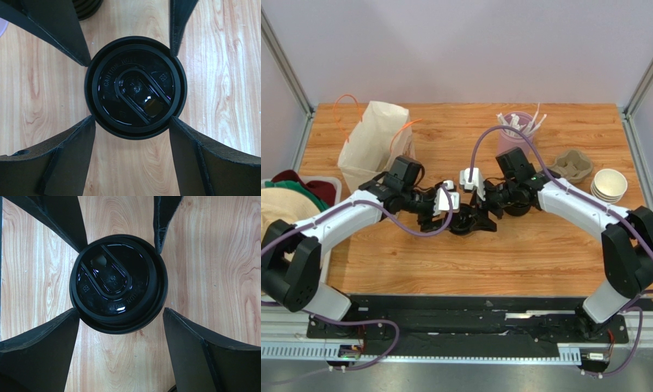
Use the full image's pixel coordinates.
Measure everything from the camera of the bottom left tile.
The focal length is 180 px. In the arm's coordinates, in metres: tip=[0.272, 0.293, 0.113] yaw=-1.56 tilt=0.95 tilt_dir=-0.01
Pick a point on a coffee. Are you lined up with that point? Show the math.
Coffee: at (118, 283)
Where the gripper would land if lowered vertically: (120, 313)
Gap right in the picture ~ -0.001 m
Gap up in the picture ~ 0.024 m
Picture right, in the arm's axes = (cos(yaw), sin(yaw)) = (cos(-1.56), sin(-1.56)) = (0.011, -1.000)
Picture up, in the arm's axes = (-sin(yaw), cos(yaw)) = (1.000, 0.011)
Move = gap right * picture right + gap up * picture up = -0.001 * (0.011, -1.000) + 0.024 * (1.000, 0.011) = (0.024, 0.001) m
Goal = tip + move = (0.272, 0.293) + (0.024, 0.001) = (0.296, 0.294) m
Distance to move = sqrt(0.024**2 + 0.001**2) = 0.024 m
Lined up (within 0.02 m)? 0.024 >= 0.02, so no
